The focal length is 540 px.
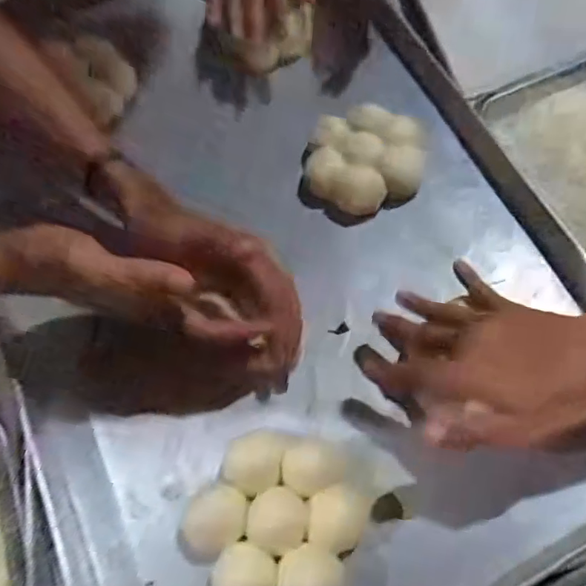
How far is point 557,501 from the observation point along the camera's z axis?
371 millimetres

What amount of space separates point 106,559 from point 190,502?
0.064m

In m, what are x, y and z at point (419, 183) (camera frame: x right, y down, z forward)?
(0.120, -0.100, 0.489)

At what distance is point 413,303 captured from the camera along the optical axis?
41.5 cm

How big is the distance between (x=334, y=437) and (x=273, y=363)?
7.5 centimetres

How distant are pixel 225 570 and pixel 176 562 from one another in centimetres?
4.5

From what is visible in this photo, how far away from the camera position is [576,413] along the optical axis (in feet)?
0.975

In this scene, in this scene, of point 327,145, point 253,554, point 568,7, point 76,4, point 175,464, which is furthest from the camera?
point 568,7

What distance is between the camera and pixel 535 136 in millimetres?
544

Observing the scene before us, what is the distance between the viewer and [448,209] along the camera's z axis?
1.584ft

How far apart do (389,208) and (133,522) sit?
0.324 m

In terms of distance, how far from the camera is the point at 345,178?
485mm

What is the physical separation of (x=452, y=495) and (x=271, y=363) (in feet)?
0.550

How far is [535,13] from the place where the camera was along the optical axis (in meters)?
1.081

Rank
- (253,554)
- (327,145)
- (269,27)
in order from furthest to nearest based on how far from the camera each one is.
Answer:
(269,27)
(327,145)
(253,554)

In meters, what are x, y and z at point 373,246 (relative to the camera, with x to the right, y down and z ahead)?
(0.076, -0.041, 0.481)

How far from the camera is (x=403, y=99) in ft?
1.874

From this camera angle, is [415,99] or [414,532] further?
[415,99]

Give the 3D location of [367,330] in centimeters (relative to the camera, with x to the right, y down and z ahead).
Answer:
(6.7, 3.2, 45.0)

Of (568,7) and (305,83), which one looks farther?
(568,7)

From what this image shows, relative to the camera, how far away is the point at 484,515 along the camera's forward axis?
1.238ft

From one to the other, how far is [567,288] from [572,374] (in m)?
0.164

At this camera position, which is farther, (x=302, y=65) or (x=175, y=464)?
(x=302, y=65)
